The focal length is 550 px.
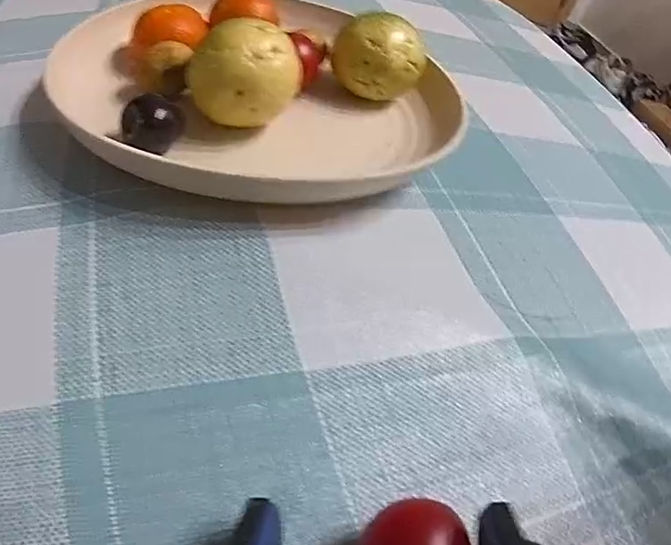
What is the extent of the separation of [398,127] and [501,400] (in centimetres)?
18.9

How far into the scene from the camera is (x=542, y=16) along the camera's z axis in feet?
9.62

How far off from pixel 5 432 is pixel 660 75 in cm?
304.7

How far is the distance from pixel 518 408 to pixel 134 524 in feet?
0.51

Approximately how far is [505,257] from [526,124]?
7.07 inches

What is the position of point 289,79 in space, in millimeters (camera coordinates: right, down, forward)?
(-24, -99, 270)

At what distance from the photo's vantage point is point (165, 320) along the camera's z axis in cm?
20.4

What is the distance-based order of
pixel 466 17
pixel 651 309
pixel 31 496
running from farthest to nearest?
pixel 466 17, pixel 651 309, pixel 31 496

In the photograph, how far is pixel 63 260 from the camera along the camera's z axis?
213 mm

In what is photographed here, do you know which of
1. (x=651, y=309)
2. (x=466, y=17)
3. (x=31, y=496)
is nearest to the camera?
(x=31, y=496)

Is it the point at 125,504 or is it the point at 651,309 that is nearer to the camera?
the point at 125,504

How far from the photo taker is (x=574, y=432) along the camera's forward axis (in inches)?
8.40

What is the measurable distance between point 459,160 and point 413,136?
3.5 centimetres

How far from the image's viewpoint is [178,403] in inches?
7.16

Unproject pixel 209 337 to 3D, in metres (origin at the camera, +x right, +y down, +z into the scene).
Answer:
(-0.048, 0.024, 0.203)

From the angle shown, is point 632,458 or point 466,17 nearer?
point 632,458

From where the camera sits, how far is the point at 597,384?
23.6cm

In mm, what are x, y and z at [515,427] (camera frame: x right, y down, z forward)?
(73, 62, 208)

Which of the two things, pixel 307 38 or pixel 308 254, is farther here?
pixel 307 38

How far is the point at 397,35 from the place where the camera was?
1.024 ft

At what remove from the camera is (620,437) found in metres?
0.22

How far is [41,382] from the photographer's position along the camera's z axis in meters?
0.17

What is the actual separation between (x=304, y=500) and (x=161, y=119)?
0.19m
